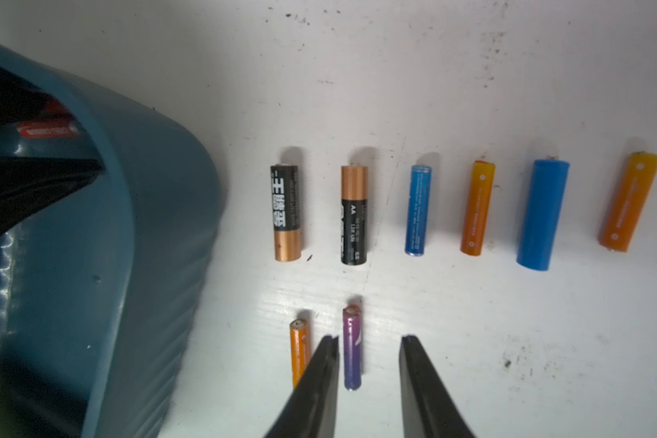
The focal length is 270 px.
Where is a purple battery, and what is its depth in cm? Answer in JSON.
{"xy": [352, 347], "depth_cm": 15.0}
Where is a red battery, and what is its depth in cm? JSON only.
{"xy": [47, 130], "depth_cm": 13.8}
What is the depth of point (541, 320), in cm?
14.2
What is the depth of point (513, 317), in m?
0.143
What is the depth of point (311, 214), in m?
0.150
